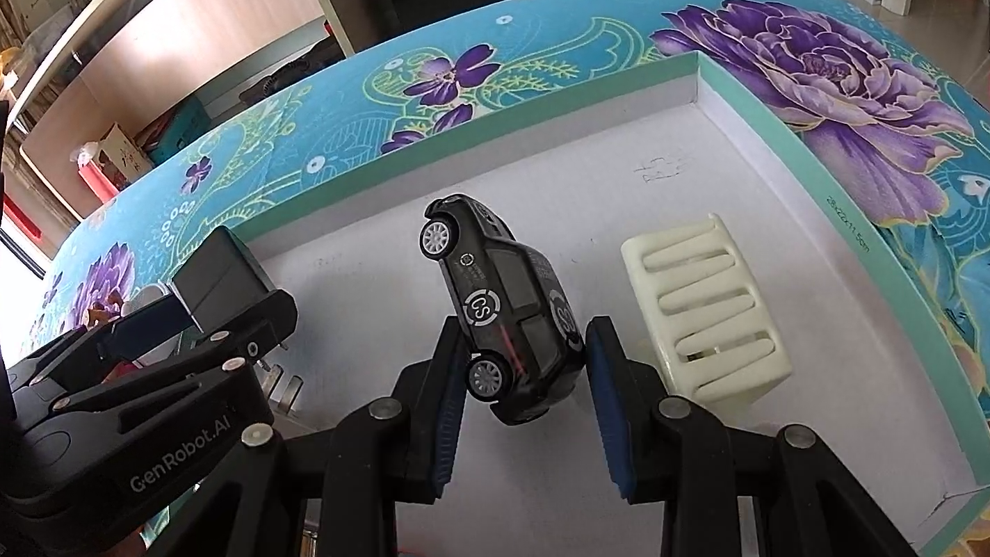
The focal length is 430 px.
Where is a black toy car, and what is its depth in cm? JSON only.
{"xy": [505, 297], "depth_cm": 11.3}
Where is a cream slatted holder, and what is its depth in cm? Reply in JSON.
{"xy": [706, 311], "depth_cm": 9.5}
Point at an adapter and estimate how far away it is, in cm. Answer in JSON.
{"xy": [220, 273], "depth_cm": 14.8}
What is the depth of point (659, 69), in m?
0.195
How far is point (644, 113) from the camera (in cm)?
20.9
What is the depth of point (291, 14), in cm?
112.4
